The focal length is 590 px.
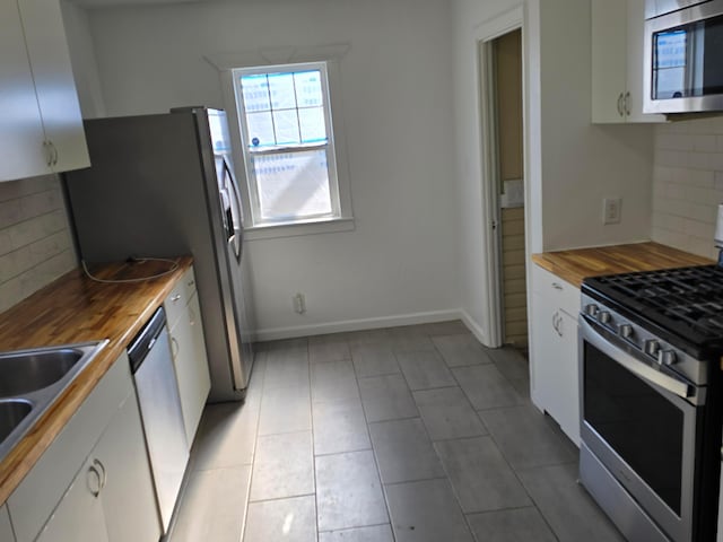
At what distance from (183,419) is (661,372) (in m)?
2.03

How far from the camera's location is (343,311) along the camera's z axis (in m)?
4.62

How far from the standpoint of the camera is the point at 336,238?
4.47 m

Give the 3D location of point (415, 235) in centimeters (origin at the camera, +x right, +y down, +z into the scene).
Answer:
(41, -27, 454)

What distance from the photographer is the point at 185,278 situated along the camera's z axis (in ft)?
10.5

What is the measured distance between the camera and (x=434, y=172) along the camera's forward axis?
444 centimetres

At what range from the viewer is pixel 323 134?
4.35 m

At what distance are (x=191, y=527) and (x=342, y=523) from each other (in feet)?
2.10

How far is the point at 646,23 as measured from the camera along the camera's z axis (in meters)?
2.20

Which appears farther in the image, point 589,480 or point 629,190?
point 629,190

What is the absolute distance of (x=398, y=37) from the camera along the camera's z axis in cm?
418

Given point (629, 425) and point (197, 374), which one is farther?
point (197, 374)

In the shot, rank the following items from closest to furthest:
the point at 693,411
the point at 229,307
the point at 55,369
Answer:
the point at 693,411, the point at 55,369, the point at 229,307

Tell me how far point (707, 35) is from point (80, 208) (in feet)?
10.1

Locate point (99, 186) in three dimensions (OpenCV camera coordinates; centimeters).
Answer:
(-146, -47, 332)

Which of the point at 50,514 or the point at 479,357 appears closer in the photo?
the point at 50,514

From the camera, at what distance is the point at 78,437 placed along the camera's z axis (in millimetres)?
1618

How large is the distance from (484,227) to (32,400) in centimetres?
295

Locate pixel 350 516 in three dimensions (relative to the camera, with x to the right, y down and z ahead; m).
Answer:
(-0.04, 1.02, 2.47)

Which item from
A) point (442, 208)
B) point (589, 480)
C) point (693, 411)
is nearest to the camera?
point (693, 411)

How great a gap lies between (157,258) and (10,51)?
150 cm

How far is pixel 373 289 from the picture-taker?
4602 millimetres

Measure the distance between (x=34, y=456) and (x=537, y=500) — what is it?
193 centimetres
